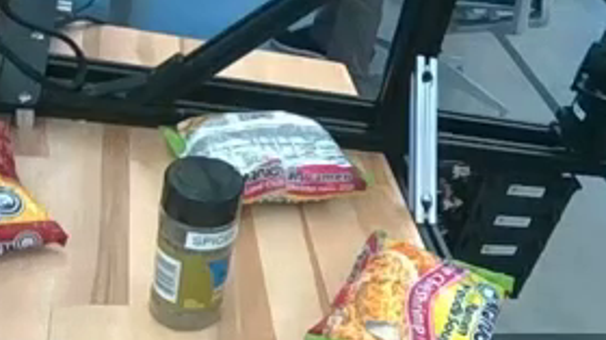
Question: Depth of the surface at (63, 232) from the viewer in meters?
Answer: 0.503

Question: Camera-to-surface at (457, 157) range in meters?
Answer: 0.730

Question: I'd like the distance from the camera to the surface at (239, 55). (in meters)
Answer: 0.624

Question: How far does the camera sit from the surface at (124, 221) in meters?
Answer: 0.544

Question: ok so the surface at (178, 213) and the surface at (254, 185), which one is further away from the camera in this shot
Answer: surface at (254, 185)

